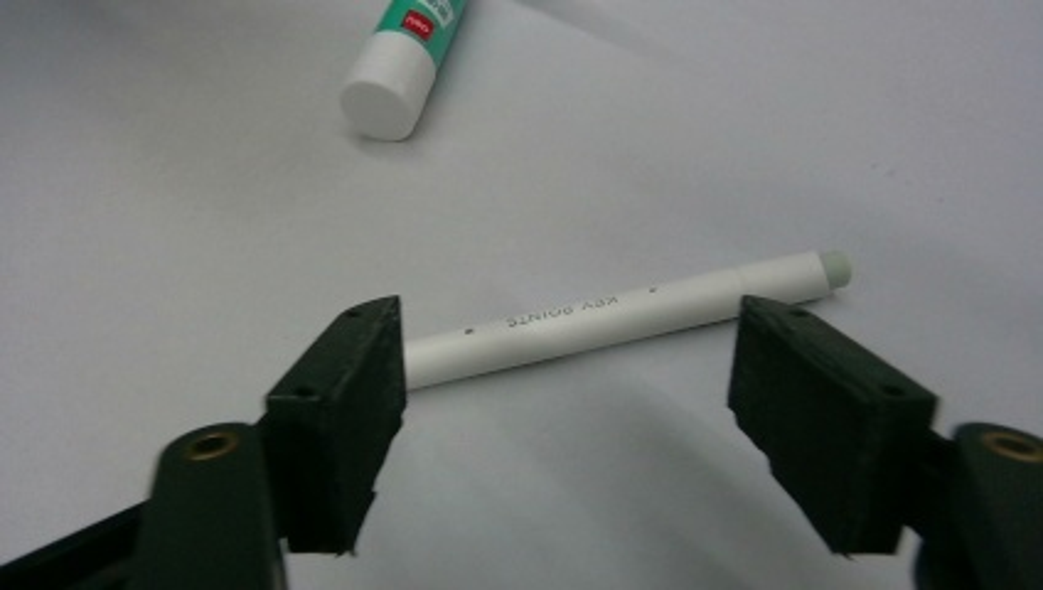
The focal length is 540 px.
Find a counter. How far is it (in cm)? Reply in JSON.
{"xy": [185, 185], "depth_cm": 18.4}
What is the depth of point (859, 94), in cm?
18.2
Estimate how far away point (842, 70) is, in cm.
18.9
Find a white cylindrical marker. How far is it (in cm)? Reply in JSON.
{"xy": [628, 315], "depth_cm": 13.8}
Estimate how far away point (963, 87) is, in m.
0.180
